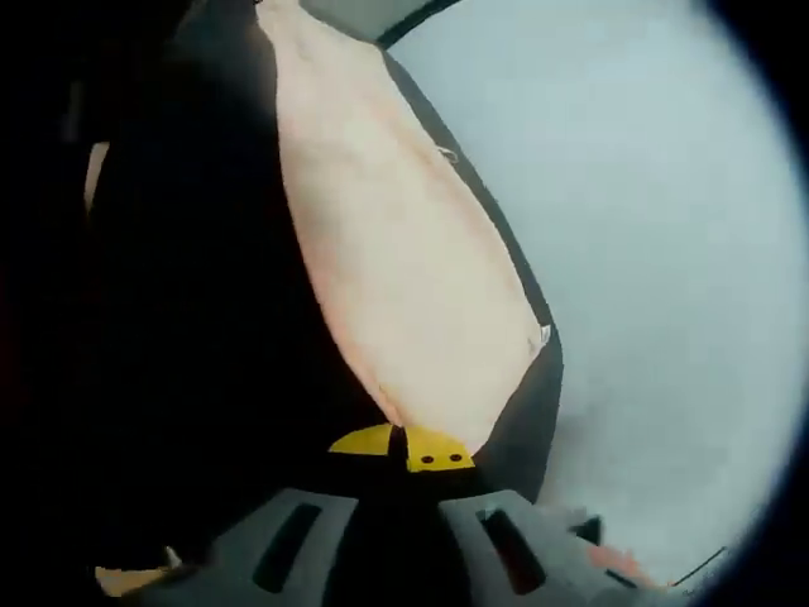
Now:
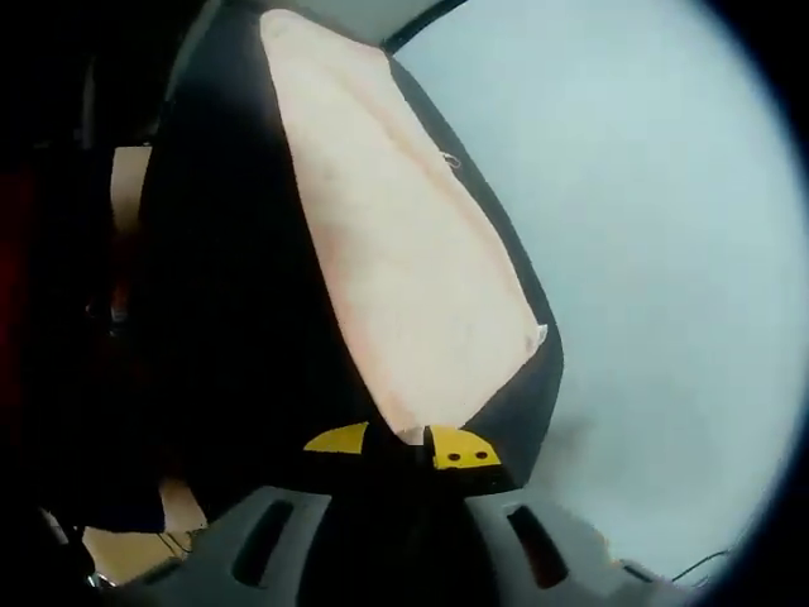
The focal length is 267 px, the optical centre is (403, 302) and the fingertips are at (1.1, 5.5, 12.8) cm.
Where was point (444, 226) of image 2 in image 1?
[445, 226]
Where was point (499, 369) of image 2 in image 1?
[503, 375]
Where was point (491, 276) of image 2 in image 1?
[490, 277]
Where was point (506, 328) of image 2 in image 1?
[507, 332]
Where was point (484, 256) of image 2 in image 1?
[483, 255]
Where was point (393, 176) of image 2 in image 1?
[390, 170]
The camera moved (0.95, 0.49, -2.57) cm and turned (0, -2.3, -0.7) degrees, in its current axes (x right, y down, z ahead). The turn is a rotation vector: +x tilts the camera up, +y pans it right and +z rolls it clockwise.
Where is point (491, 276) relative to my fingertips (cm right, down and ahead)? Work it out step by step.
Match in image 1: (490, 277)
Lens distortion: too large to triangulate
Estimated depth ≈ 33.5 cm
Right of the camera ≈ 11.5 cm
Down from the camera ≈ -3.5 cm
From the fingertips = (right, down, depth) - fingertips = (11.5, -3.5, 33.5) - (1.1, 5.5, 12.8) = (10.4, -9.0, 20.7) cm
Would closing now pinch that exact spot? no
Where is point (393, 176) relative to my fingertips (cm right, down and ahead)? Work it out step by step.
Match in image 1: (390, 170)
Lens distortion: small
Corrected for the turn = (390, 170) rotated by (0, 2.3, 0.7) degrees = (402, 170)
Disparity in x = 402 - 393 = 9 px, too small to triangulate
Estimated depth ≈ 24.8 cm
Right of the camera ≈ -1.0 cm
Down from the camera ≈ -12.8 cm
From the fingertips = (right, down, depth) - fingertips = (-1.0, -12.8, 24.8) - (1.1, 5.5, 12.8) = (-2.1, -18.3, 12.0) cm
Would closing now pinch that exact spot? no
